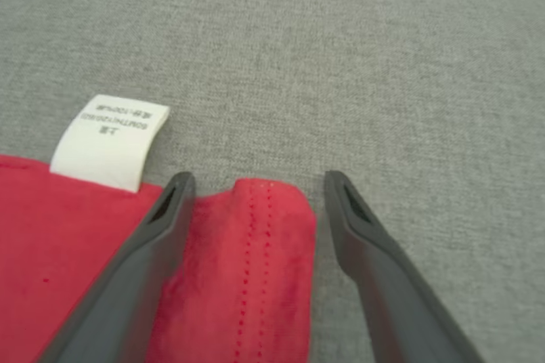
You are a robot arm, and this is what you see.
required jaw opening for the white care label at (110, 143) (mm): 27
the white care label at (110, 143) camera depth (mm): 97
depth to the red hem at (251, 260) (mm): 86
